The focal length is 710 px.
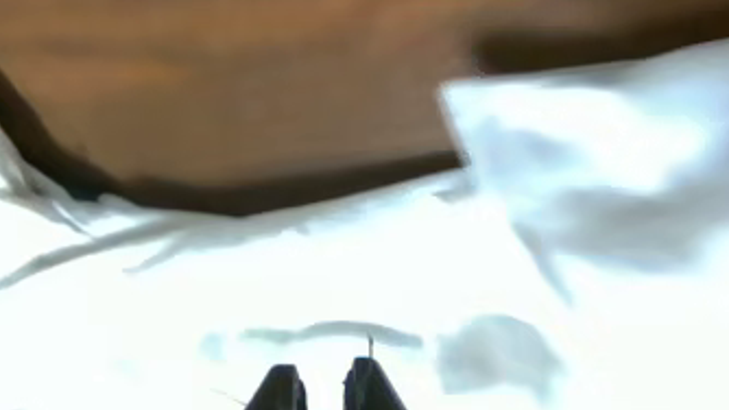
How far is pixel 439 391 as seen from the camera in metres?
0.179

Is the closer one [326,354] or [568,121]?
[568,121]

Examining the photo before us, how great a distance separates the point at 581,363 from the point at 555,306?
14 mm

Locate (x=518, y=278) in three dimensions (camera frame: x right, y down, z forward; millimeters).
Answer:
(35, 17, 167)

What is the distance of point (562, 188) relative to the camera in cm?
15.6

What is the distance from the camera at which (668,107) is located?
147 mm

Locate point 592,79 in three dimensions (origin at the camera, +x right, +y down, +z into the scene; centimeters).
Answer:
(4.9, -2.7, 15.4)

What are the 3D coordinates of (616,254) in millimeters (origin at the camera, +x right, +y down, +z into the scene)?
(52, 10, 150)

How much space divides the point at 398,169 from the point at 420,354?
0.158 ft

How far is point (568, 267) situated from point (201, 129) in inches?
4.63

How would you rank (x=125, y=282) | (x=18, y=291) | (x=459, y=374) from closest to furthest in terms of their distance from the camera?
(x=459, y=374), (x=125, y=282), (x=18, y=291)

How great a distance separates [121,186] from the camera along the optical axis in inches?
9.30

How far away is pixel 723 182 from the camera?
14.3cm

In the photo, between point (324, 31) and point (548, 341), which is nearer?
point (548, 341)

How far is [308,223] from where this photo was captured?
0.188 metres

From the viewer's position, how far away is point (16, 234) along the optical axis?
9.22 inches

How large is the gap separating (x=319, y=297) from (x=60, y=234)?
0.316ft

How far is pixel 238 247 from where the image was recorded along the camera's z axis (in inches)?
7.61

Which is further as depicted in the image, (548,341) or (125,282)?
(125,282)

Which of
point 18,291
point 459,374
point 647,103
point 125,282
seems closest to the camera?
point 647,103

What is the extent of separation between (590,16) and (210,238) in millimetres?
114

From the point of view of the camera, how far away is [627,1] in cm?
15.6

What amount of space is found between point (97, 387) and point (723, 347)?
17.6 centimetres
